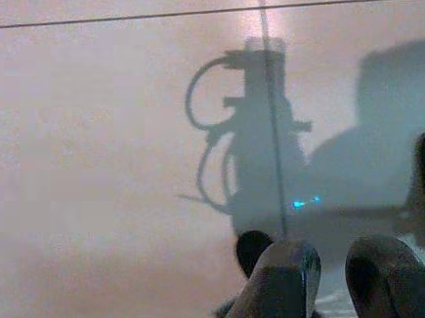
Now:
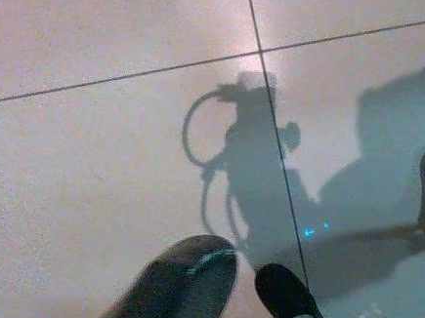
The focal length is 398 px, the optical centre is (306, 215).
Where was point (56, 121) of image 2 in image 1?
[42, 58]
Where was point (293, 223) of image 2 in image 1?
[279, 191]
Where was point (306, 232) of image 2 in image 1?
[295, 203]
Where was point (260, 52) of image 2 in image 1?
[263, 8]
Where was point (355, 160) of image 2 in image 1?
[350, 132]
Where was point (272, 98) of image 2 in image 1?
[271, 58]
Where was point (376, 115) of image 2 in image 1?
[377, 89]
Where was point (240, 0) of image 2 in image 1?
out of view
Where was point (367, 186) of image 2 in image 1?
[359, 162]
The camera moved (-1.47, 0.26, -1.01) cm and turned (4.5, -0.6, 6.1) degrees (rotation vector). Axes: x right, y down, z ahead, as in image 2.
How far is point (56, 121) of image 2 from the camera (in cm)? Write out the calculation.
Match in image 1: (42, 58)
Lens distortion: too large to triangulate
Depth: about 59.1 cm
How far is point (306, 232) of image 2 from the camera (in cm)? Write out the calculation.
Match in image 1: (295, 203)
Lens distortion: small
Without the rotation = (295, 203) rotated by (-4.5, 0.6, -6.1) degrees = (300, 235)
Shift in x = 300 - 306 = -6 px, too small to triangulate
Depth: about 64.0 cm
